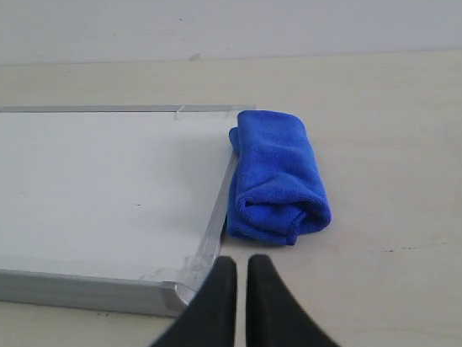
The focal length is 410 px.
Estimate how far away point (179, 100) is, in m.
0.582
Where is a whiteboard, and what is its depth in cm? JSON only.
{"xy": [92, 199], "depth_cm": 42.4}
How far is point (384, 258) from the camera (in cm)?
32.7
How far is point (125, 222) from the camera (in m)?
0.390
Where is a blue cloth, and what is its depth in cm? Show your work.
Pixel: (278, 201)
Edge pixels: (234, 176), (320, 178)
Size in pixels = √((320 - 234)² + (178 - 176)²) = 86 px
Physical size ≈ 7.9 cm
Depth = focal length × physical size / size in pixels = 410 × 7.9 / 86 = 37.7 cm
